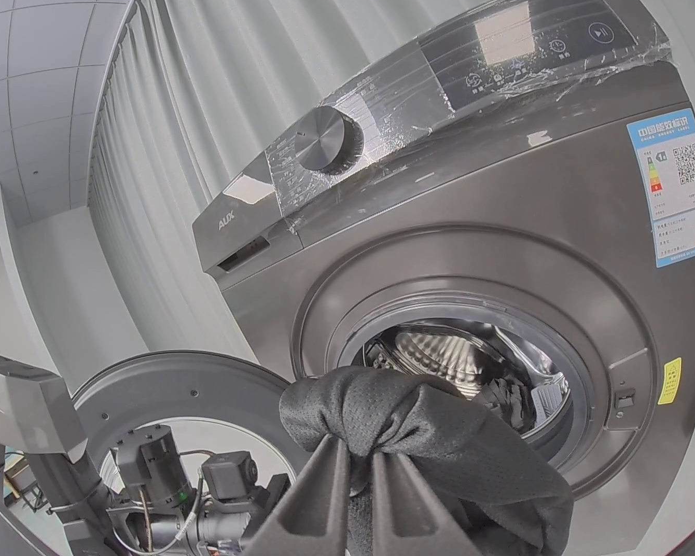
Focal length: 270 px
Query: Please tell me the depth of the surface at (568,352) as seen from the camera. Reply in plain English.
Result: The surface at (568,352) is at a depth of 0.197 m.
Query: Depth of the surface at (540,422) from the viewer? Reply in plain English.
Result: In camera coordinates, the surface at (540,422) has a depth of 0.394 m.
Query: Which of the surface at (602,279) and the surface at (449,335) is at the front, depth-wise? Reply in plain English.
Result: Out of the surface at (602,279) and the surface at (449,335), closest to the camera is the surface at (602,279).
